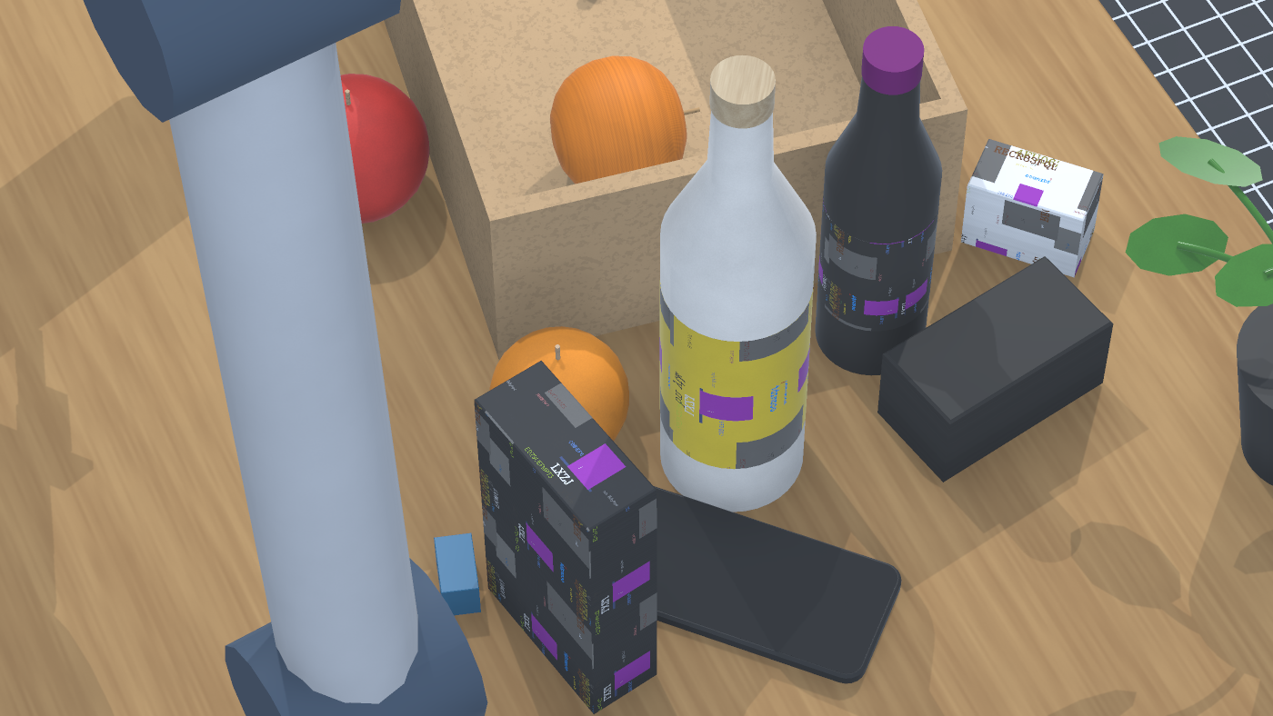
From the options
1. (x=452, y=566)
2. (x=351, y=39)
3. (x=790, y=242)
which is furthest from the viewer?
(x=351, y=39)

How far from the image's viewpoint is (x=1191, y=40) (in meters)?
2.814

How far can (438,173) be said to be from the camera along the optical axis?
6.290 feet

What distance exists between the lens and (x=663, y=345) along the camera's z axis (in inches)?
67.80

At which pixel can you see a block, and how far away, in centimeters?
(994,368), 178.0 centimeters

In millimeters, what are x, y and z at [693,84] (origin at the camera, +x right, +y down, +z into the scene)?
(33, -157, 1966)

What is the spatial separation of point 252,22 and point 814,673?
0.628 m

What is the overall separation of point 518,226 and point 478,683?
272 millimetres

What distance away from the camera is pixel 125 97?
1.966m

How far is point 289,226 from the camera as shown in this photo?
4.336 feet

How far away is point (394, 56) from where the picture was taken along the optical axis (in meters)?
1.983

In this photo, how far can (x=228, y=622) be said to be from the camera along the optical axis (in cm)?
175.6

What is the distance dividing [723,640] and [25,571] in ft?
1.194

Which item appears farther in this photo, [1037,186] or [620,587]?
[1037,186]

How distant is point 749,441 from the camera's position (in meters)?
1.743

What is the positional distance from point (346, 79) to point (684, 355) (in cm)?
29.6

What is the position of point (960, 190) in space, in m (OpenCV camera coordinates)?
(0.182, -0.094, 1.922)

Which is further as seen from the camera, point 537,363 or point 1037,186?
point 1037,186
